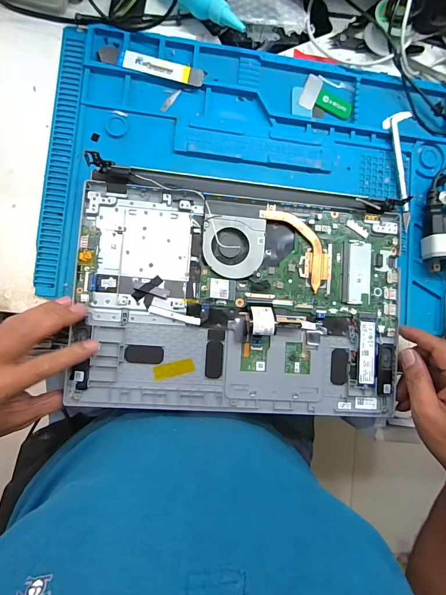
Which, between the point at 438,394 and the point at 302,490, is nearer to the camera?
the point at 302,490

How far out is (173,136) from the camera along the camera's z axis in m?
0.39

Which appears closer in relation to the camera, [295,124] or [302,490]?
[302,490]

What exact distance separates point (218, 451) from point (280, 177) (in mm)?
307

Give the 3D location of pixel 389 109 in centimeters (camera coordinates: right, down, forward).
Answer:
(21.3, -24.0, 43.6)

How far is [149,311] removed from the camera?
0.37m

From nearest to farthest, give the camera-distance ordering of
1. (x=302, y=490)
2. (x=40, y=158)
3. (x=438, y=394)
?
(x=302, y=490) → (x=438, y=394) → (x=40, y=158)

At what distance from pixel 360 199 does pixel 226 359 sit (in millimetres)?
237

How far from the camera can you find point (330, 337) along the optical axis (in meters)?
0.39

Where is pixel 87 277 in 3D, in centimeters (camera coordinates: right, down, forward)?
(-14.2, -2.1, 36.0)

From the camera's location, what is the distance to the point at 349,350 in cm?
38.9

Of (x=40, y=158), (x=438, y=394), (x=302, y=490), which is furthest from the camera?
(x=40, y=158)

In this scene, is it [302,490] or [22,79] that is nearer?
[302,490]

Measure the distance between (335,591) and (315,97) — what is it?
47.8 cm

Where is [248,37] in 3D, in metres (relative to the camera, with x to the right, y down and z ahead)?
(0.032, -0.319, 0.418)

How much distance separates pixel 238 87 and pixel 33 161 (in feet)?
0.83

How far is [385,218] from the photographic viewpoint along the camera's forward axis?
0.41 m

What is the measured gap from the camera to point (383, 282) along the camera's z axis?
0.40 metres

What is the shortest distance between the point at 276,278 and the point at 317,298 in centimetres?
5.3

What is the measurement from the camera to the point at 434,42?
45.5cm

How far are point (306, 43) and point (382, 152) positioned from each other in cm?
16.7

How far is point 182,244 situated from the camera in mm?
378

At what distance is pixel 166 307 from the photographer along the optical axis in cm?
36.9
